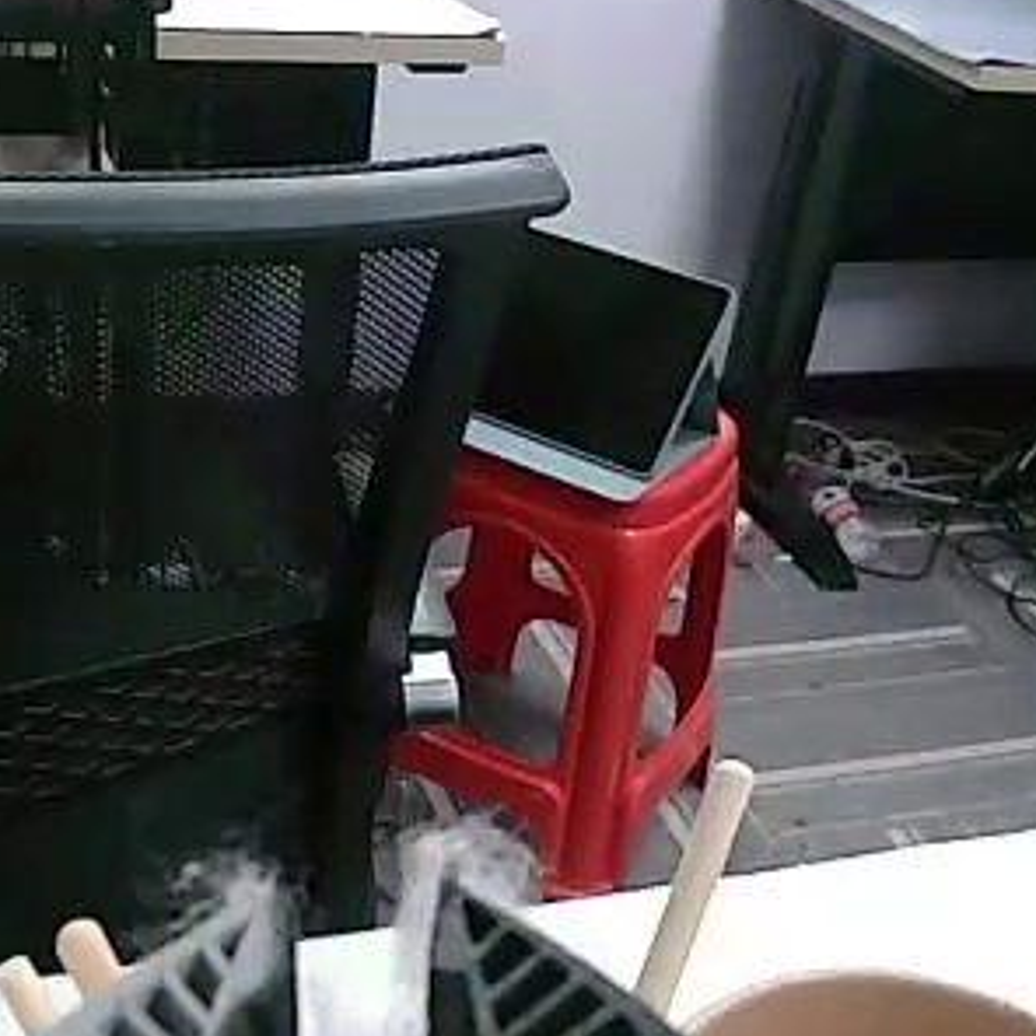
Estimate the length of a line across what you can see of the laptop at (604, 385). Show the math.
Actual size: about 20.7 cm
Edges: (574, 486), (641, 265)
Size in the image = sqrt((641 - 574)^2 + (486 - 265)^2) = 231 px
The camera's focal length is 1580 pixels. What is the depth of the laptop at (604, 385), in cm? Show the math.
Depth = focal length * actual size / size in the image = 1580 * 20.7 / 231 = 141.6 cm
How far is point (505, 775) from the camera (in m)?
1.57
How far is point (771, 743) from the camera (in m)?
1.85
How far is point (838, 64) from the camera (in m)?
2.06
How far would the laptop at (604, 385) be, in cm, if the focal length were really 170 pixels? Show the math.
Depth = focal length * actual size / size in the image = 170 * 20.7 / 231 = 15.2 cm
